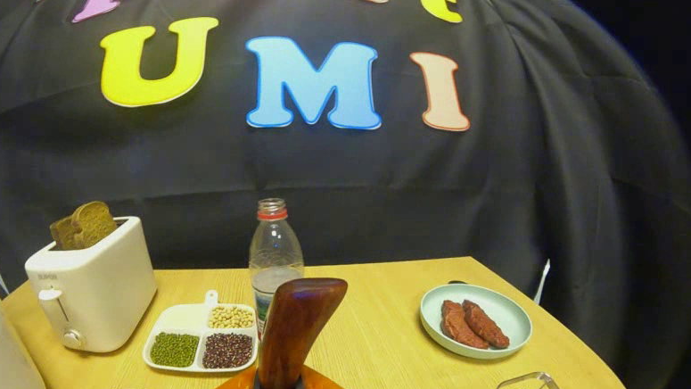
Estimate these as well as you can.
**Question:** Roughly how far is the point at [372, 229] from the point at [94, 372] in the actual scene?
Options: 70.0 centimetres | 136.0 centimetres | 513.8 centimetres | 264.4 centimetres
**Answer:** 70.0 centimetres

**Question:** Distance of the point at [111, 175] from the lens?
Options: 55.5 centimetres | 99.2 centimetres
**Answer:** 55.5 centimetres

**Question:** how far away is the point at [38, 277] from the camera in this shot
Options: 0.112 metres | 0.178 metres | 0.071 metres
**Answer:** 0.178 metres

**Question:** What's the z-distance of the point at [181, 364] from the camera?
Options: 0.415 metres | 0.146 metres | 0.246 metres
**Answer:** 0.246 metres

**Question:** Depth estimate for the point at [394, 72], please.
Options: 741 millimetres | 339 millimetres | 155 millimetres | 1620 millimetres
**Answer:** 741 millimetres

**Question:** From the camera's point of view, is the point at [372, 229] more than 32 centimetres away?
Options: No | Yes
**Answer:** Yes

